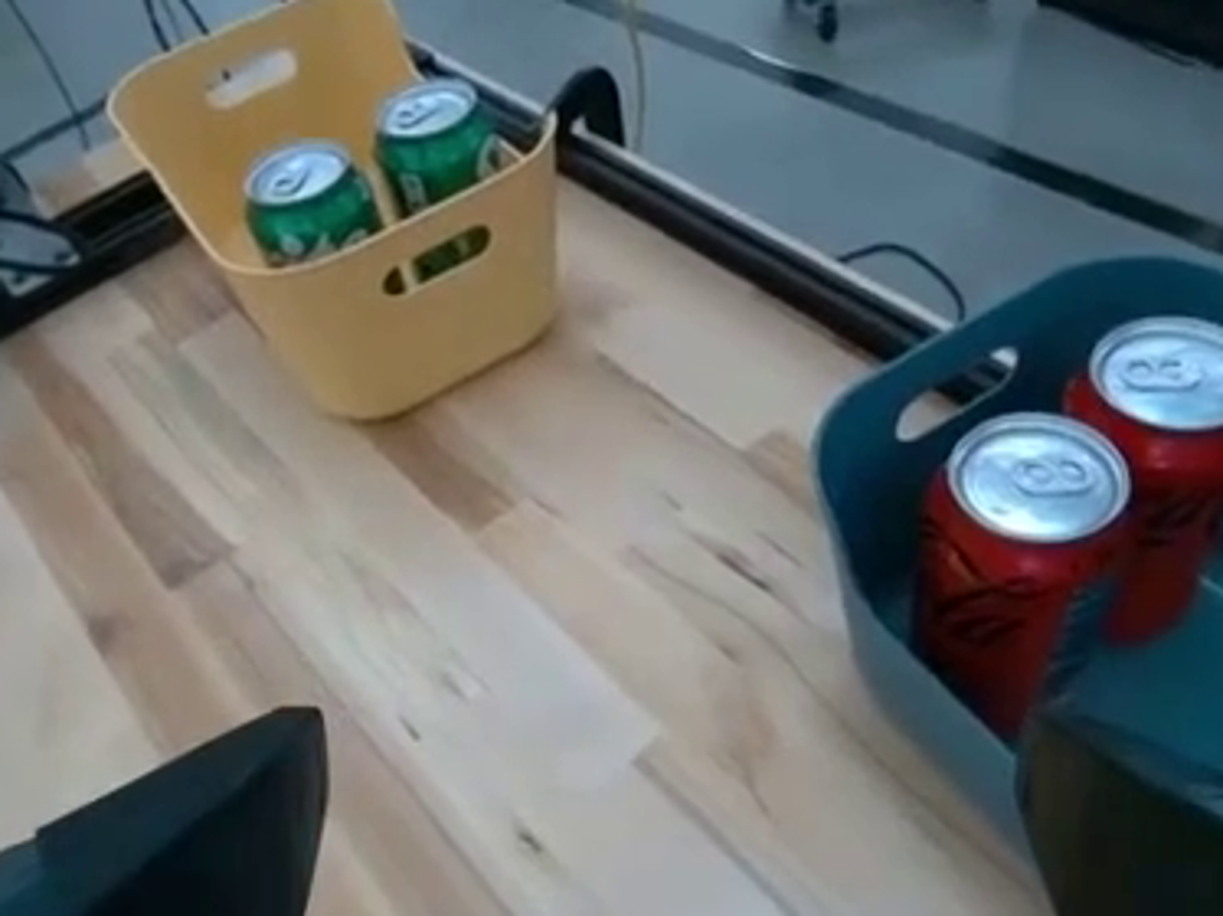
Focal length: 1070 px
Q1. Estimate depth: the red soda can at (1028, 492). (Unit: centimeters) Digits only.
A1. 34.2

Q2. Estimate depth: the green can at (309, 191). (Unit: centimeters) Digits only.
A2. 51.5

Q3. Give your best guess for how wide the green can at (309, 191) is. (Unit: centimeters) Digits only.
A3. 5.9

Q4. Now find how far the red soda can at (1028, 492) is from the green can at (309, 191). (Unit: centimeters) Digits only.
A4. 36.2

